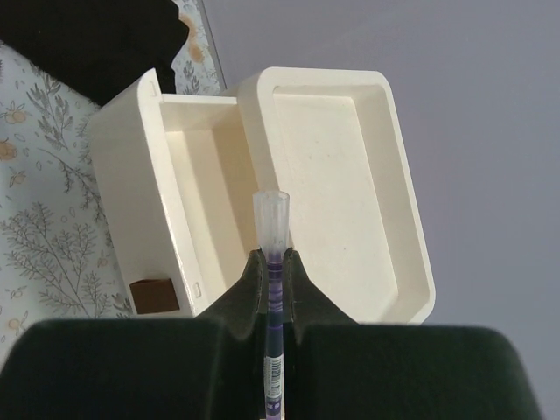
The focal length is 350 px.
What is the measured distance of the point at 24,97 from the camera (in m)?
0.346

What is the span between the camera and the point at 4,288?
313 millimetres

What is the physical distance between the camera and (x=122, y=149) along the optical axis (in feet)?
0.697

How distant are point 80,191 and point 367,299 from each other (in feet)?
1.078

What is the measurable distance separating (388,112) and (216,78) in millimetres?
316

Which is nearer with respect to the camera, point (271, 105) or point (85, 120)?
point (271, 105)

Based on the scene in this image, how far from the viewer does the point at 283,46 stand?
523mm

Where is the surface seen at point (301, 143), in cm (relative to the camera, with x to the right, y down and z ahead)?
(1.8, -6.0, 29.0)

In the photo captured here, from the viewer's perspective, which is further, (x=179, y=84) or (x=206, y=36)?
(x=206, y=36)

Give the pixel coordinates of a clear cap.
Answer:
(273, 215)

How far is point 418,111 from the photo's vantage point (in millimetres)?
434

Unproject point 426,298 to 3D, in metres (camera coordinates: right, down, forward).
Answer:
(0.165, 0.096, 0.387)

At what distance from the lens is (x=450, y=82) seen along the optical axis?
0.406m

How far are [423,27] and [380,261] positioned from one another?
0.284m

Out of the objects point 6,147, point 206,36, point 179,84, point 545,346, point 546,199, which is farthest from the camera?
point 206,36

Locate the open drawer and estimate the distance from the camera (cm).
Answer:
(202, 192), 30.1 cm

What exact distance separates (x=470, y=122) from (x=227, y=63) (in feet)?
1.294

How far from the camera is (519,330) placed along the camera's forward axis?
425 millimetres

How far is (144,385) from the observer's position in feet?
0.099
